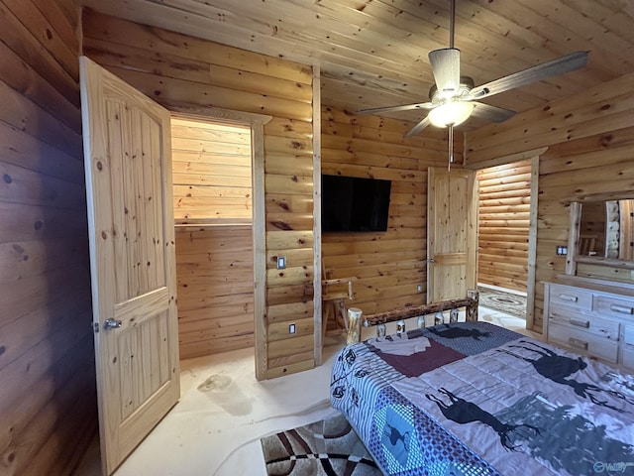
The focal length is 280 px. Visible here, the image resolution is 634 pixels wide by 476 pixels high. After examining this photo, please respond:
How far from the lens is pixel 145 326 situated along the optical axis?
1.92 metres

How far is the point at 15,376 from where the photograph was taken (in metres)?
1.20

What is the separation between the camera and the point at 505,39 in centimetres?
227

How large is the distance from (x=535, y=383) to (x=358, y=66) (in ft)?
9.24

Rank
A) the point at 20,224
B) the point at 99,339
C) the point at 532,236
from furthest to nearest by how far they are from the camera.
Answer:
the point at 532,236 > the point at 99,339 > the point at 20,224

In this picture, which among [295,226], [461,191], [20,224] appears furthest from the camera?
[461,191]

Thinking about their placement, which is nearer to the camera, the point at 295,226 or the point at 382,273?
the point at 295,226

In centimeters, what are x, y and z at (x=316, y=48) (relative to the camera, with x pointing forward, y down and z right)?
(237, -164, 0)

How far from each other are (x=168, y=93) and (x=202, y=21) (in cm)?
58

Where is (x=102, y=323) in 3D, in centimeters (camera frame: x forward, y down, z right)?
(155, 48, -121)

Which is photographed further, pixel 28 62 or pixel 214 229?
pixel 214 229

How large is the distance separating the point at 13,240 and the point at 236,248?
2033 mm

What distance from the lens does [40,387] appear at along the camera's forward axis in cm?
138

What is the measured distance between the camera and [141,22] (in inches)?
80.4

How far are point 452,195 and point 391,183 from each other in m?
1.10

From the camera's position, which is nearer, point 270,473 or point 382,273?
point 270,473

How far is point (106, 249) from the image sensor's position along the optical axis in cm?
160

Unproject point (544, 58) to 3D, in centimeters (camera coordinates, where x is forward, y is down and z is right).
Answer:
(255, -167, 211)

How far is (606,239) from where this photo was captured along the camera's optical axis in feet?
9.75

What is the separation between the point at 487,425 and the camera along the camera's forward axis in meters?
1.09

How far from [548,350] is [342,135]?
302 cm

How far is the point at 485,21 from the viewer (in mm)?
2057

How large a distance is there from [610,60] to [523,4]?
4.97 feet
